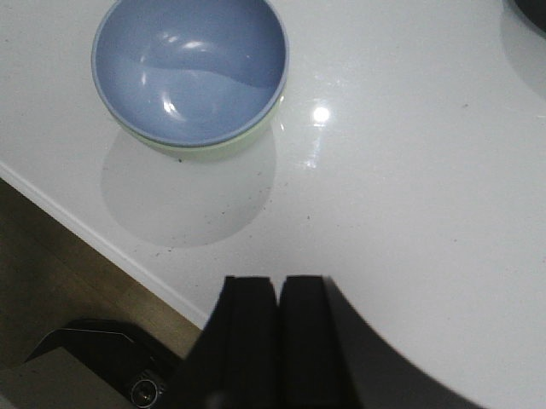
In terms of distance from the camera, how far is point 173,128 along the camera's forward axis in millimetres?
331

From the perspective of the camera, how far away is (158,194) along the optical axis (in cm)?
33.1

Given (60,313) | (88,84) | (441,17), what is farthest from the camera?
(60,313)

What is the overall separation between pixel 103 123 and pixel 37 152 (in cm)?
5.6

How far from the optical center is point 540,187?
0.333 m

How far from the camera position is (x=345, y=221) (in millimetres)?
322

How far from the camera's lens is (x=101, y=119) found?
14.02 inches

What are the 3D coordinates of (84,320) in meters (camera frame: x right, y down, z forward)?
(-0.457, 0.310, 1.039)

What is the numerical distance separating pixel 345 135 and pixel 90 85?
22.5 cm

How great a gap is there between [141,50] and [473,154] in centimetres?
27.6

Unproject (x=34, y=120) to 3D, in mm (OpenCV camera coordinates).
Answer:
(-198, -62, 356)

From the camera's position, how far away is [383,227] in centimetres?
32.1

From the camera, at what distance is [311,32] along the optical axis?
392 millimetres

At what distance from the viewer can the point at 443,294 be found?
0.302 m

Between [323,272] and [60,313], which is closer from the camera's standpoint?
[323,272]

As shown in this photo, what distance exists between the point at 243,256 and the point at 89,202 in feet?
0.422

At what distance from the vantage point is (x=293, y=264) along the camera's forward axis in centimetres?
31.0

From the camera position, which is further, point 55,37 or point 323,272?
point 55,37

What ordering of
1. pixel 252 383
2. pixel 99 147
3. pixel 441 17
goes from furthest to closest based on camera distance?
pixel 441 17 → pixel 99 147 → pixel 252 383

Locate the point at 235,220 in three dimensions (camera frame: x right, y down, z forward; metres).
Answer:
(-0.027, 0.020, 0.323)

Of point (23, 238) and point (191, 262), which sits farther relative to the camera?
point (23, 238)

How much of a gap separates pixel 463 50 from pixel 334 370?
0.381 metres

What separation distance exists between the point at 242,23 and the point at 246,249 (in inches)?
6.81
